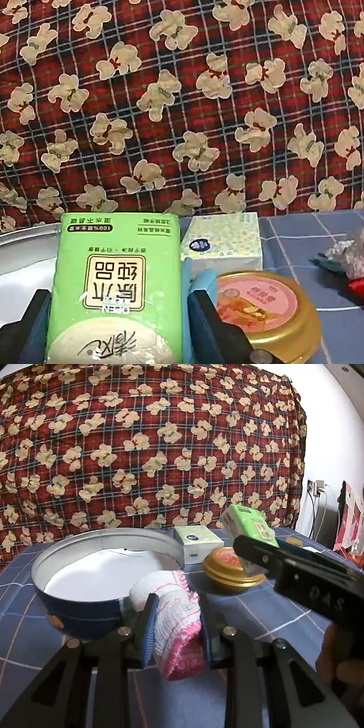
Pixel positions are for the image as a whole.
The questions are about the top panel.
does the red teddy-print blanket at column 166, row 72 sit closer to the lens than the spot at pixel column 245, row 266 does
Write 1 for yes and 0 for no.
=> 0
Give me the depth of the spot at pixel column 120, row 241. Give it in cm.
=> 11.5 cm.
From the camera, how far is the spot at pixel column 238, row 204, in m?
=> 0.554 m.
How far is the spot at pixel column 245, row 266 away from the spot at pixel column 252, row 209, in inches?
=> 10.6 in.
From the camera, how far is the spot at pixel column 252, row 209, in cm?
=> 55.7 cm.
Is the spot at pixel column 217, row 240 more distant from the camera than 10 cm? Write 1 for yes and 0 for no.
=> 1
